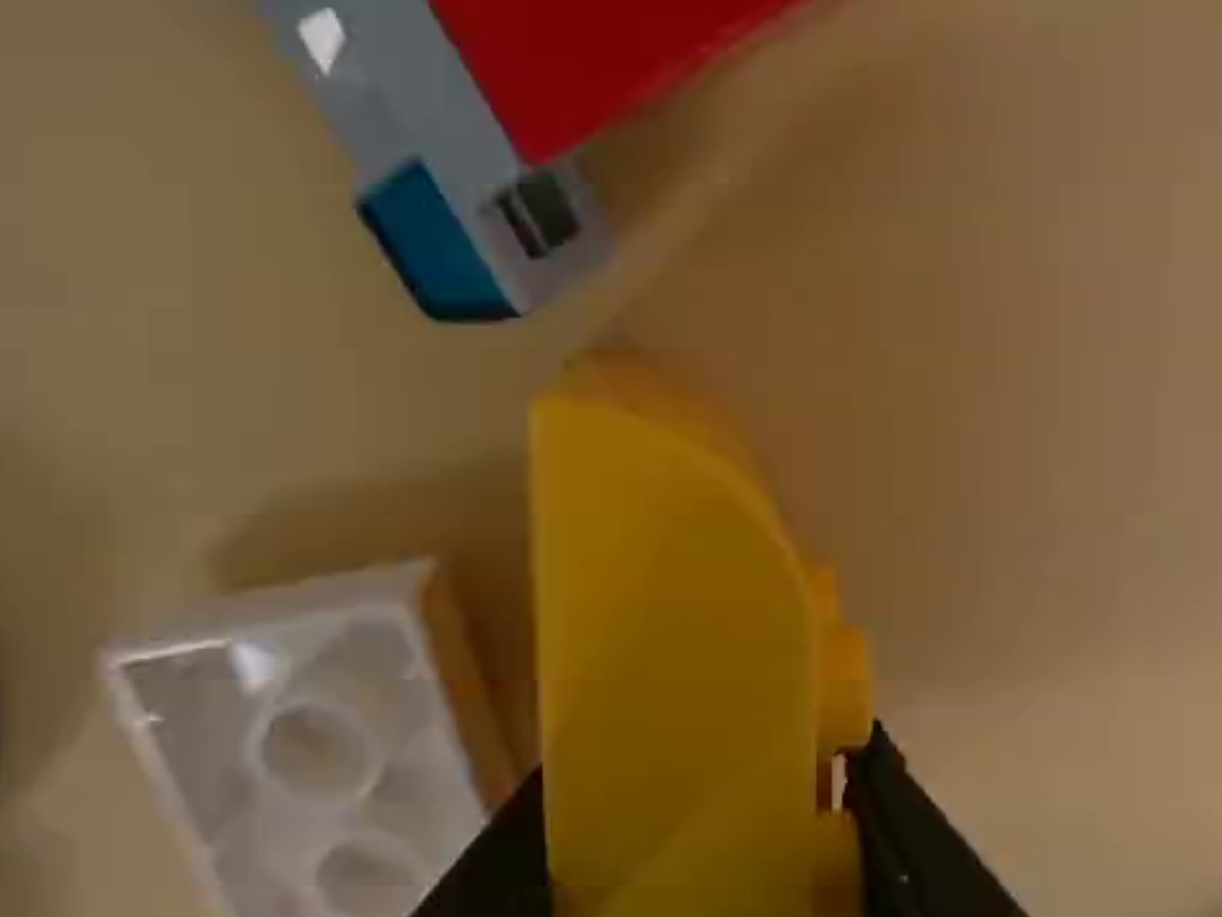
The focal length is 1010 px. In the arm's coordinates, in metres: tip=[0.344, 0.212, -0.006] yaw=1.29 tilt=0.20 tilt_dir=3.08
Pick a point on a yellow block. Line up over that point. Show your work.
Yellow block: pixel (673, 690)
Going straight down, the gripper lands at: (714, 807)
Error right in the picture ≈ -0.002 m
Error up in the picture ≈ 0.023 m
Picture right, in the arm's axes = (cos(yaw), sin(yaw)) = (cos(1.29), sin(1.29)) = (0.277, 0.961)
Picture up, in the arm's axes = (-sin(yaw), cos(yaw)) = (-0.961, 0.277)
Move = error right * picture right + error up * picture up = -0.002 * (0.277, 0.961) + 0.023 * (-0.961, 0.277) = (-0.023, 0.004) m
Goal = tip + move = (0.344, 0.212) + (-0.023, 0.004) = (0.321, 0.216) m
Length of the move = sqrt((-0.023)^2 + 0.004^2) = 0.023 m
Lined up before moving (within 0.02 m)? 0.023 >= 0.02, so no
